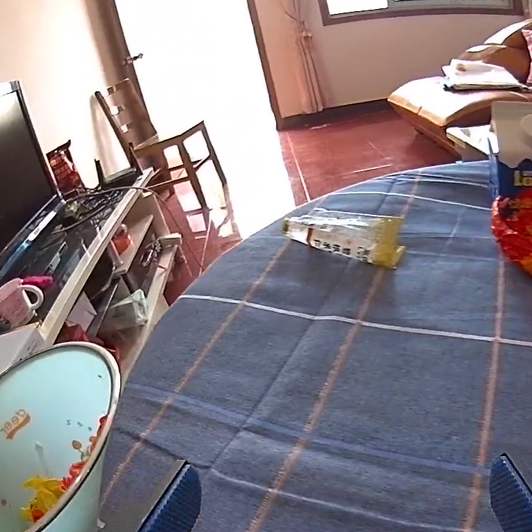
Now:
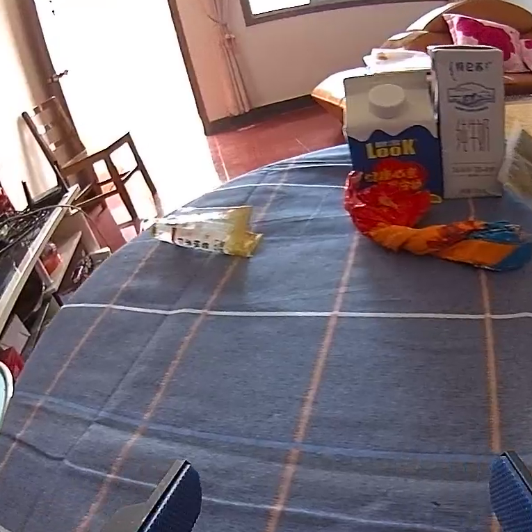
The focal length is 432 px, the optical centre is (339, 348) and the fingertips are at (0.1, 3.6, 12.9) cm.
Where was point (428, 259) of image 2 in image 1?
out of view
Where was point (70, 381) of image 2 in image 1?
[205, 380]
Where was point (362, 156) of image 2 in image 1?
[509, 182]
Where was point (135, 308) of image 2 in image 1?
[274, 308]
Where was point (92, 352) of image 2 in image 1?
[229, 351]
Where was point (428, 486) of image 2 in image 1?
out of view
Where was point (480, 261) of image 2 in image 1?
out of view
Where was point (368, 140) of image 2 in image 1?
[516, 168]
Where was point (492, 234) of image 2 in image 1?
out of view
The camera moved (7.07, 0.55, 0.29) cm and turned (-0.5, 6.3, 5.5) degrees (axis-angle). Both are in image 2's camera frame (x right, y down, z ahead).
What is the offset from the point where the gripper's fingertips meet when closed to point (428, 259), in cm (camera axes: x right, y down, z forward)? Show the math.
Same point in image 1: out of view, so can't triangulate
Depth ≈ 28.5 cm
Right of the camera ≈ 6.1 cm
Down from the camera ≈ -6.1 cm
From the fingertips = (right, down, depth) - fingertips = (6.1, -6.1, 28.5) - (0.1, 3.6, 12.9) = (6.0, -9.7, 15.6) cm
Would the fingertips close on that exact spot? no
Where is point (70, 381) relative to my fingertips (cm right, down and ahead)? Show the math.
Same point in image 1: (205, 380)
Lens distortion: too large to triangulate
Depth ≈ 24.6 cm
Right of the camera ≈ -17.9 cm
Down from the camera ≈ 2.2 cm
From the fingertips = (right, down, depth) - fingertips = (-17.9, 2.2, 24.6) - (0.1, 3.6, 12.9) = (-18.0, -1.4, 11.7) cm
Would the fingertips close on that exact spot? no
